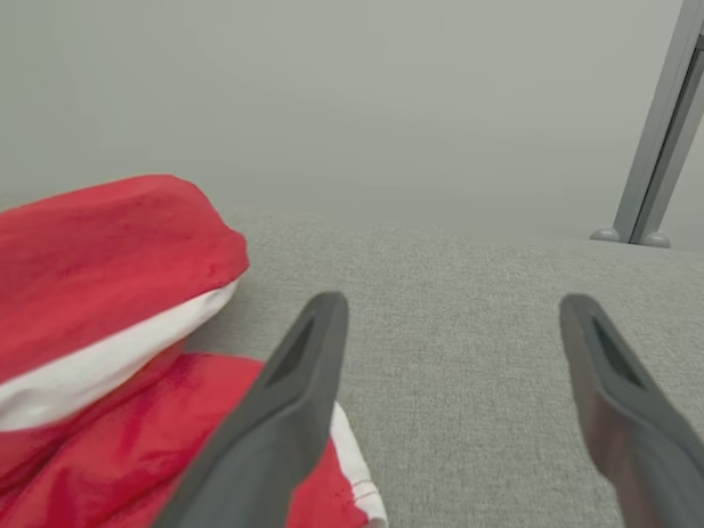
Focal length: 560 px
The actual distance between pixel (370, 170) and pixel (426, 422) is close to 19.6 inches.
The distance from the camera to pixel (130, 76) is 27.2 inches.
Seen from the camera, pixel (645, 155) lies at a depth of 24.7 inches.
Out of pixel (533, 38) and pixel (197, 175), the one further from the camera is pixel (197, 175).
